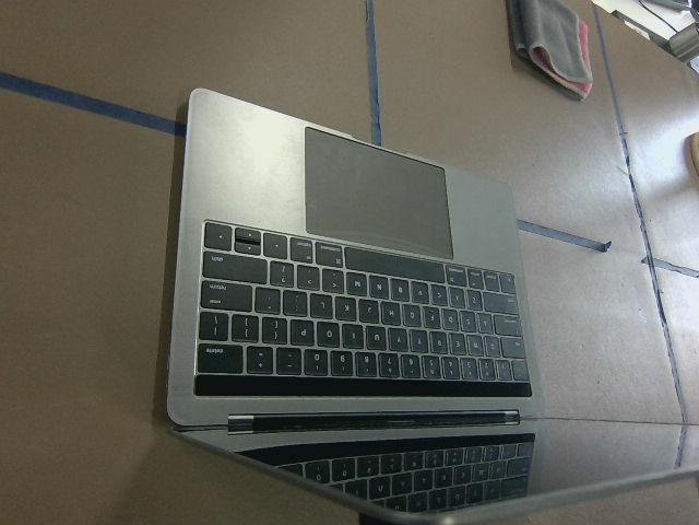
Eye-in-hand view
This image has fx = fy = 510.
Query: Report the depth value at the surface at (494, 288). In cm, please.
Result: About 43.5cm
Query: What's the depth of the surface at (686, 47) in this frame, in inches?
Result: About 36.0in
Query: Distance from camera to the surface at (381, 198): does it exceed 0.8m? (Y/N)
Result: N
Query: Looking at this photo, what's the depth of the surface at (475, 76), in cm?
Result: About 52.9cm
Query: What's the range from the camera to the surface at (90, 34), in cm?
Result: About 31.7cm
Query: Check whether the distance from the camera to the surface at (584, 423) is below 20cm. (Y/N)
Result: N
